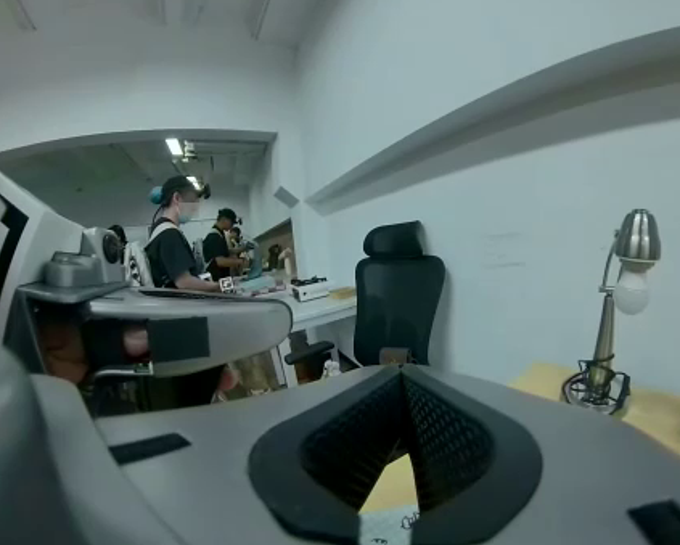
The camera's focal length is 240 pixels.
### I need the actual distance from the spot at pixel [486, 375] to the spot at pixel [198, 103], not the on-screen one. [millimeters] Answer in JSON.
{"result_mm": 2807}

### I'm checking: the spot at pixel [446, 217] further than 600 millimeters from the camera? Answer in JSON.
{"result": true}

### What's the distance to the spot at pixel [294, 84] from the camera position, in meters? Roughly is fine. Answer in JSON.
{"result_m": 2.04}

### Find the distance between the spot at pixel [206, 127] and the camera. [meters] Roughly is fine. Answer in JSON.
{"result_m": 1.83}

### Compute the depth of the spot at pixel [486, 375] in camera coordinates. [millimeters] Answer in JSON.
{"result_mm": 844}

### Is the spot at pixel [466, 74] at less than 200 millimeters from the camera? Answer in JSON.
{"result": false}

